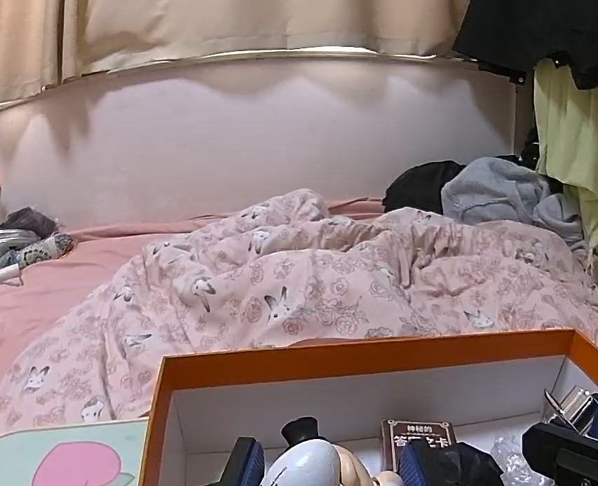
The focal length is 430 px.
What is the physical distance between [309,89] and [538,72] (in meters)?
0.691

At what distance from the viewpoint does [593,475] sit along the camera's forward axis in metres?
0.094

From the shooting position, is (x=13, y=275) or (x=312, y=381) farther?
(x=13, y=275)

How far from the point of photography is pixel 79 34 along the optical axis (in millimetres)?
1193

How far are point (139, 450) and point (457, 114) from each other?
4.673 ft

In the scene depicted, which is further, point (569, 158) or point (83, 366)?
point (569, 158)

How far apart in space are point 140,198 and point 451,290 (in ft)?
3.444

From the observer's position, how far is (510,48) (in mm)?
1065

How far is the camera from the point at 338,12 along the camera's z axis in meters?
1.217

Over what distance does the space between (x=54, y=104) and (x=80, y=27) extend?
28.4 cm

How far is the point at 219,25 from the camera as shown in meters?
1.233

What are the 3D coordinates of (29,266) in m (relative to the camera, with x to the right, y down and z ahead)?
(-0.872, 0.026, 1.209)

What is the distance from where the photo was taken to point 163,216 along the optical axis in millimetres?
1433

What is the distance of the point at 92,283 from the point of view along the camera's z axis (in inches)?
41.17

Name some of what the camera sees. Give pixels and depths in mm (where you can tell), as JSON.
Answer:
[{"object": "dark card box", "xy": [419, 433]}, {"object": "pink quilt", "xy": [331, 286], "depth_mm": 606}, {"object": "orange box", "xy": [367, 356], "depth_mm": 210}]

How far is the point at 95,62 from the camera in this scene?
1273 millimetres

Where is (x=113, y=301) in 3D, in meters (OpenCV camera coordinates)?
(-0.378, 0.103, 0.819)

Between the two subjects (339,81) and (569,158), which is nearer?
(569,158)
